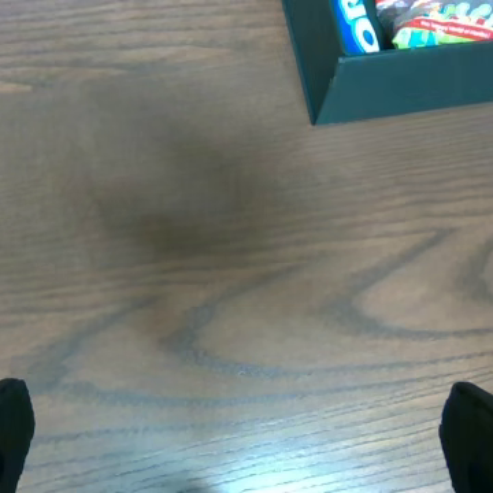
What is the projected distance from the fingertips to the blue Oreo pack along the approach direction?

272 millimeters

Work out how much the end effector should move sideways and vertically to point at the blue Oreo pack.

85 millimeters right; 73 millimeters up

